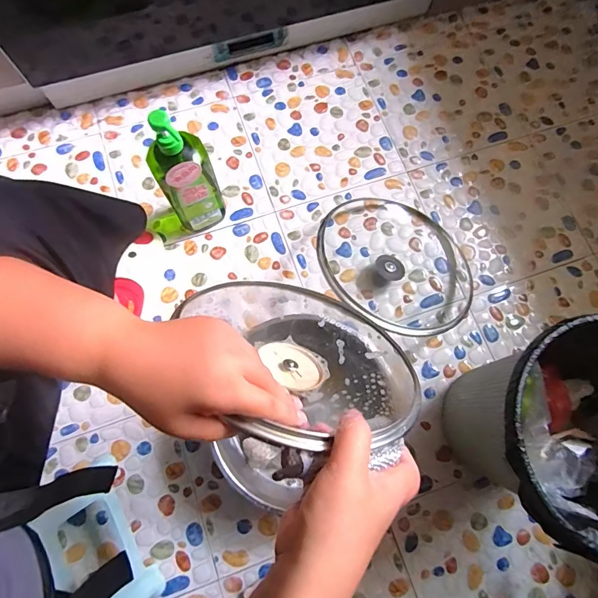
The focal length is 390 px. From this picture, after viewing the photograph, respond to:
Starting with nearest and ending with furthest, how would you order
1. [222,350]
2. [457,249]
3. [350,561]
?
[350,561] < [222,350] < [457,249]

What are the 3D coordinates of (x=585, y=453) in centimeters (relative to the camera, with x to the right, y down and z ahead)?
(38.7, 20.9, 52.5)

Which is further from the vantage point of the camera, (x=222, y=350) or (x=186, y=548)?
(x=186, y=548)

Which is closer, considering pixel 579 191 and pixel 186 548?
pixel 186 548

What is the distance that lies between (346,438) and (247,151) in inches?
28.58

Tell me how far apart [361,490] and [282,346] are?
0.640 ft

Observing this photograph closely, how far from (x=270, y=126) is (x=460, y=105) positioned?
1.418 feet

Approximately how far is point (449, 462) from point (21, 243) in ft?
2.273

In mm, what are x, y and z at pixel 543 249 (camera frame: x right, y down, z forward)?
(501, -101, 794)

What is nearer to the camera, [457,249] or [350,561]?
[350,561]

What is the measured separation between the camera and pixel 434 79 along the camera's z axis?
2.931 feet

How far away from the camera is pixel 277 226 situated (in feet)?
2.616

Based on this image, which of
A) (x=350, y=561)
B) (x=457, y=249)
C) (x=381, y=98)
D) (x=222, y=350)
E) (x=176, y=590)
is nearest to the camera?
(x=350, y=561)

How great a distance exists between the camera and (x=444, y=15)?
3.096 feet

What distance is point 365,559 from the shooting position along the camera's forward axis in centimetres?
23.8

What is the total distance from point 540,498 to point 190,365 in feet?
1.284

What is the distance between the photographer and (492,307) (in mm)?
767

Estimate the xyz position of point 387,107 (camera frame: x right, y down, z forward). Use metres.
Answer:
(0.199, -0.433, 0.877)

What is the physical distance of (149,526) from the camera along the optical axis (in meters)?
0.658

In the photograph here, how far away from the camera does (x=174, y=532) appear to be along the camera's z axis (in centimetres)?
65.6

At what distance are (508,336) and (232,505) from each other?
0.598 m

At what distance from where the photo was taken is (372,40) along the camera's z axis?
3.010 feet

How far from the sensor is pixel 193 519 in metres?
0.663
